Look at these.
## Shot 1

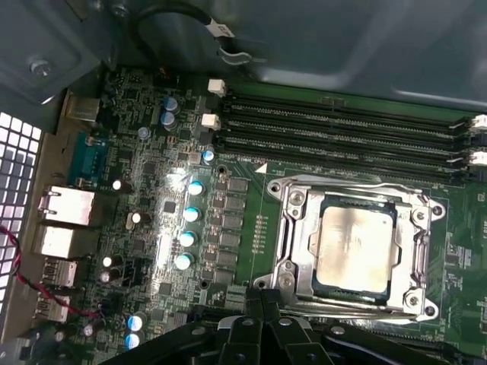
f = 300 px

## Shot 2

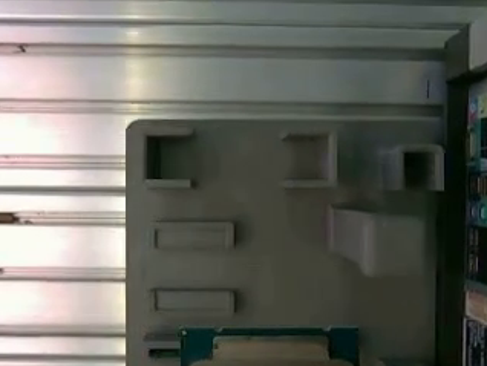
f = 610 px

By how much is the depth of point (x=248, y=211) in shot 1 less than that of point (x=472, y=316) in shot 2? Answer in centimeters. 22.9 centimetres
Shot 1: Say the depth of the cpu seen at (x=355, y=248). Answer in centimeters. 16.5 centimetres
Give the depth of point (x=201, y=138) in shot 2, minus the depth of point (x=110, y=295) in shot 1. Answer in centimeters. 25.3 centimetres
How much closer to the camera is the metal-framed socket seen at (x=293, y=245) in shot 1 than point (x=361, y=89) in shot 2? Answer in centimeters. 26.5 centimetres
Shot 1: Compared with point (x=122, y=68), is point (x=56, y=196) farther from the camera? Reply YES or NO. NO
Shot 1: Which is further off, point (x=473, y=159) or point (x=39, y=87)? Point (x=473, y=159)
